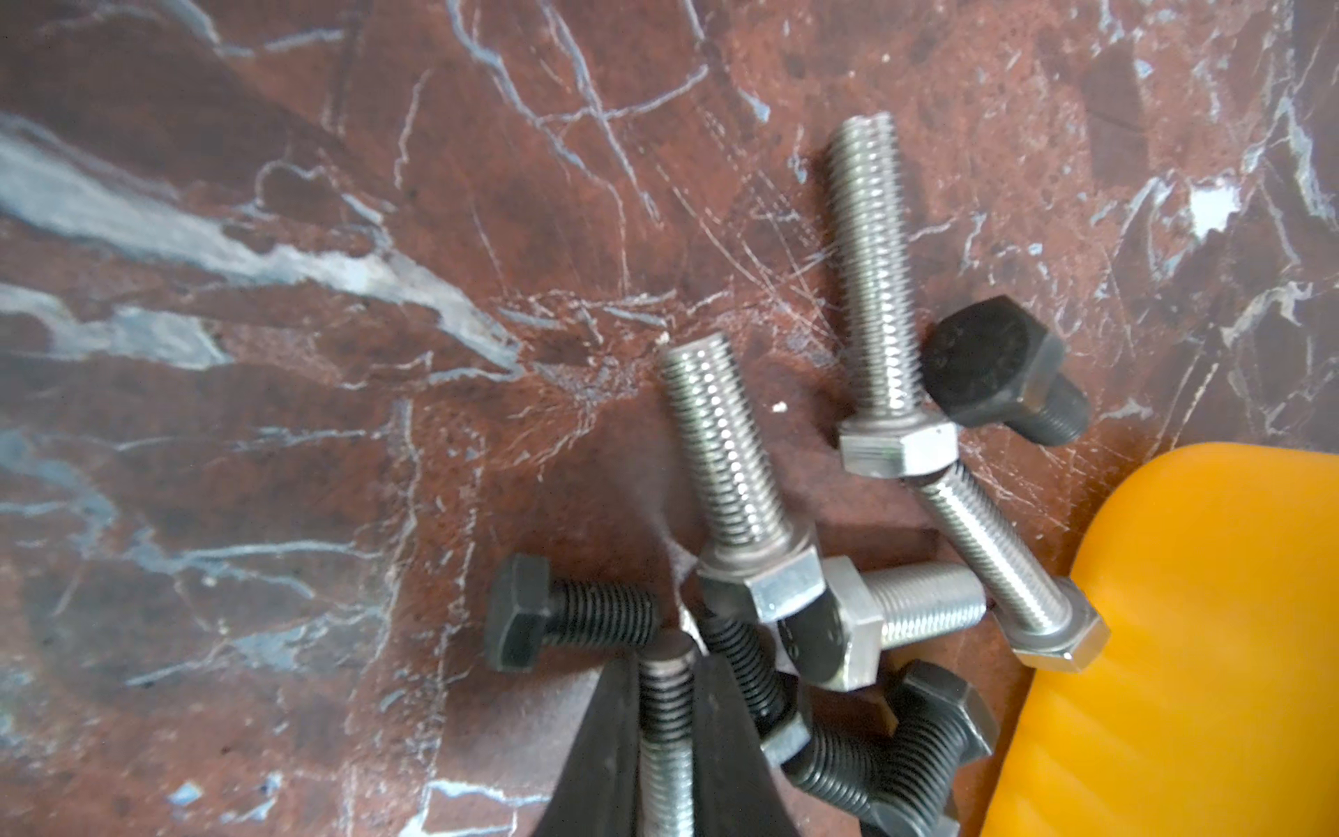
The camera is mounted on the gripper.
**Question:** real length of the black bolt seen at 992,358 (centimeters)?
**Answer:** about 4.3 centimeters

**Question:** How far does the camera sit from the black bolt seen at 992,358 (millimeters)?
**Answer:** about 98 millimeters

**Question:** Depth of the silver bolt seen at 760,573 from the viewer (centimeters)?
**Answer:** about 8.4 centimeters

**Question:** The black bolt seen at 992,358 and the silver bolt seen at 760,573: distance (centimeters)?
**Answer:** about 6.5 centimeters

